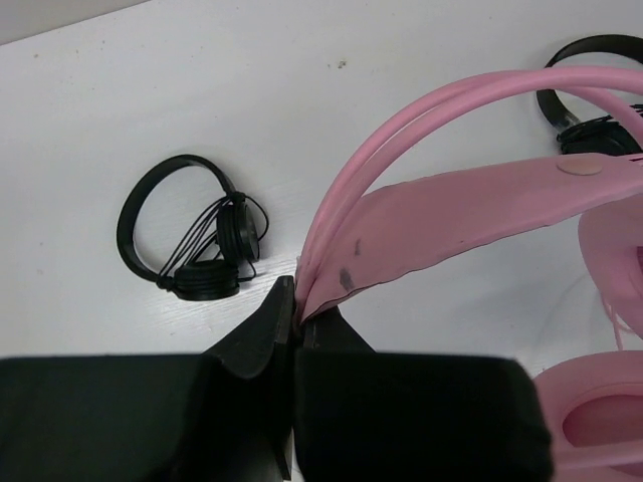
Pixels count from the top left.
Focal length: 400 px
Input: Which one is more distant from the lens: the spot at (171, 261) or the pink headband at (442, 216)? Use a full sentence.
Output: Given the spot at (171, 261) and the pink headband at (442, 216), the farther one from the lens is the spot at (171, 261).
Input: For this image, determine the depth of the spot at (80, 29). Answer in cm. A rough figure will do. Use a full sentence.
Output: The distance from the camera to the spot at (80, 29) is 48 centimetres.
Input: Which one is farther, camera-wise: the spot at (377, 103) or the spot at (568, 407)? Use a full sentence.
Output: From the camera's viewpoint, the farther of the spot at (377, 103) and the spot at (568, 407) is the spot at (377, 103).
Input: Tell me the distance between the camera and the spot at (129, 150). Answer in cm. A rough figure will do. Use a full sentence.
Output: The camera sees the spot at (129, 150) at a depth of 47 centimetres.
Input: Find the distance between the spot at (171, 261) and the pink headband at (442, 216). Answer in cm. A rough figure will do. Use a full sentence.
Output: A straight line from the spot at (171, 261) to the pink headband at (442, 216) would be 40 centimetres long.
